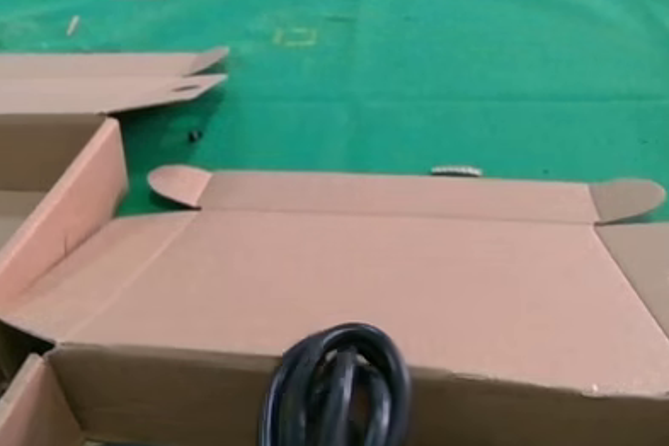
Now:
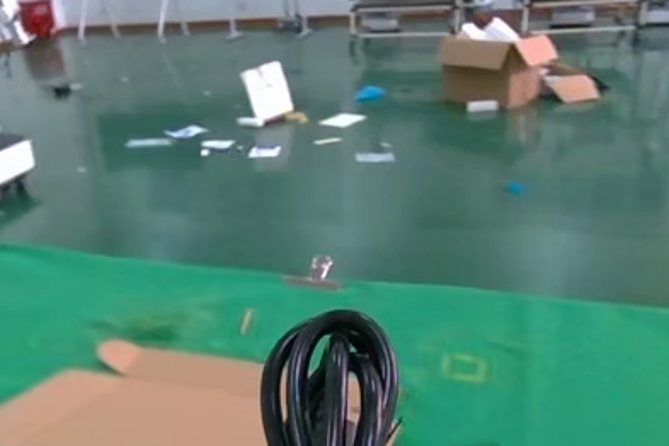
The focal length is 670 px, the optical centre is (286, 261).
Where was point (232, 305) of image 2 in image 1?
[57, 15]
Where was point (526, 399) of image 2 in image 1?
[355, 52]
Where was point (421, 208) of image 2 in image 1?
hidden
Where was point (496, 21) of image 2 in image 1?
out of view
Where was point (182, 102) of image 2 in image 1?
out of view
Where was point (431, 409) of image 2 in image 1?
[262, 68]
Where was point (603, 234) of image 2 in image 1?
hidden
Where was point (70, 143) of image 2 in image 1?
out of view
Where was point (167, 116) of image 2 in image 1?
out of view
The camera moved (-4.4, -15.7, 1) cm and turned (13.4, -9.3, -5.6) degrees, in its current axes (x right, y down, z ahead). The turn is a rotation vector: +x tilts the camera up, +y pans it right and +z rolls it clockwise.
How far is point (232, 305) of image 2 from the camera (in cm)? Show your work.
Match in image 1: (57, 15)
Lens distortion: small
Corrected for the turn = (57, 15) rotated by (-13.4, 9.3, 5.6) degrees = (198, 173)
Parallax in y = 173 - 305 = -132 px
Pixels from centre = 173 - 261 = -88 px
Depth = (focal length × move down - pixels from centre × move ahead) / parallax = (670 × (-15.7) - (-88) × 1) / (-132) = (-10519 - (-88)) / (-132) = -10431 / (-132) = 79.0 cm
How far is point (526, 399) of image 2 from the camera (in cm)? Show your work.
Match in image 1: (355, 52)
Lens distortion: small
Corrected for the turn = (355, 52) rotated by (-13.4, 9.3, 5.6) degrees = (475, 224)
Parallax in y = 224 - 399 = -175 px
Pixels from centre = 224 - 261 = -37 px
Depth = (focal length × move down - pixels from centre × move ahead) / parallax = (670 × (-15.7) - (-37) × 1) / (-175) = (-10519 - (-37)) / (-175) = -10482 / (-175) = 59.9 cm
